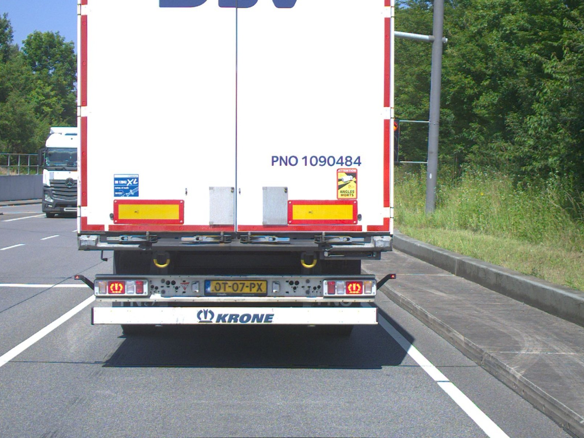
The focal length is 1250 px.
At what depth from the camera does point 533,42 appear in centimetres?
2964

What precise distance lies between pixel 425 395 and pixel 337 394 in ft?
2.17

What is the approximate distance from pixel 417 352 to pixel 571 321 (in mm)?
2737

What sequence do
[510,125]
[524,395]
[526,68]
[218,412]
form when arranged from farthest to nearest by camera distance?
[510,125]
[526,68]
[524,395]
[218,412]

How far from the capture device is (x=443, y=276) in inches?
824

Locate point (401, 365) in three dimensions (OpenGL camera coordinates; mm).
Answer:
(971, -1284, -11082)

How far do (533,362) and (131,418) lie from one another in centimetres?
370

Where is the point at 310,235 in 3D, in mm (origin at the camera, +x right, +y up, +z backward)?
(144, -137, -10043)

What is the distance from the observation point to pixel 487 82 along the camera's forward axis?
37.9m

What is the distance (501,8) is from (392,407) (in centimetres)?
2652

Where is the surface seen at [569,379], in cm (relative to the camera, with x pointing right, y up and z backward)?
(211, -121, -953)

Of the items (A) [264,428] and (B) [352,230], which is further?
(B) [352,230]

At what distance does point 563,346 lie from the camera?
1162 centimetres

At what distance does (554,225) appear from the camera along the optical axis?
22756 mm

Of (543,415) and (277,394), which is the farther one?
(277,394)

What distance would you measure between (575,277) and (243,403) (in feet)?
30.1

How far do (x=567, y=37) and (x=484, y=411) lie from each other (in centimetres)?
2040

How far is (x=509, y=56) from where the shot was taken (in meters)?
33.0

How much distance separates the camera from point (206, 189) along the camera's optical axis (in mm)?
10498

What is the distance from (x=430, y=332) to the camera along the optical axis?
13.8 metres

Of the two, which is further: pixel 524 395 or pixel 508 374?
pixel 508 374

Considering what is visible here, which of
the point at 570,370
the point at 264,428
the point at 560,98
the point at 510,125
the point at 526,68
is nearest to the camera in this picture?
the point at 264,428

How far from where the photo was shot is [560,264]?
62.8ft
